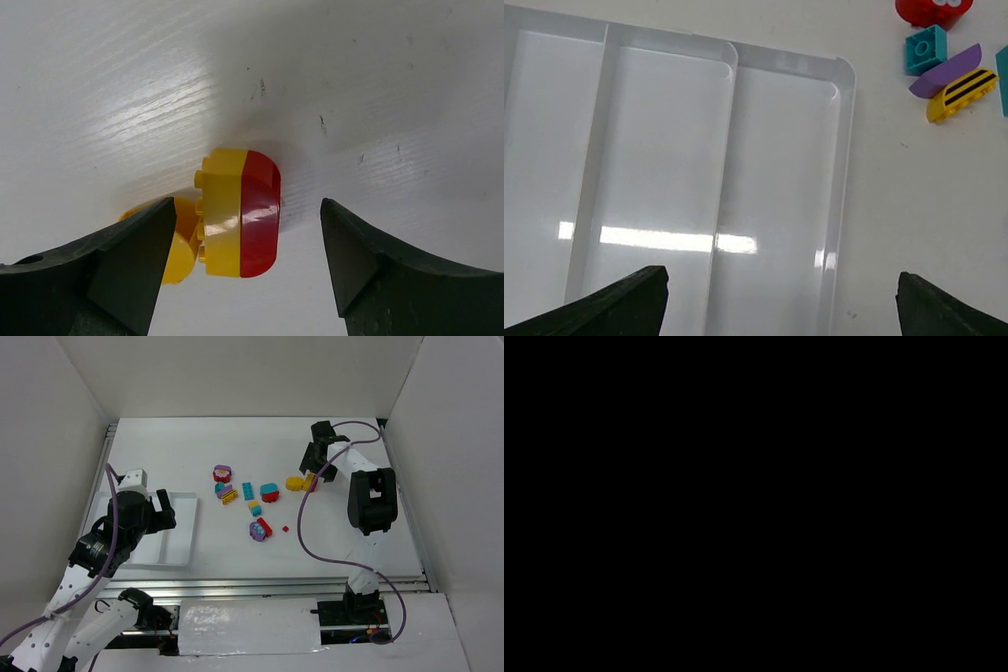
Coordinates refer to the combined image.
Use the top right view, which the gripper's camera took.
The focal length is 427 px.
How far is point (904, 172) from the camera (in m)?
0.39
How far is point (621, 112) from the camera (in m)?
0.35
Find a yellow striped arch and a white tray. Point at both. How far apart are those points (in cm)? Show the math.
Yellow striped arch: at (962, 92), depth ~ 37.0 cm
White tray: at (842, 76), depth ~ 36.3 cm
Offset across the image ~ 10.7 cm
Depth offset = 37.0 - 36.3 = 0.7 cm
Total distance = sqrt(offset across the image**2 + depth offset**2) = sqrt(10.7**2 + 0.7**2) = 10.7 cm
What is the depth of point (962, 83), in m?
0.37
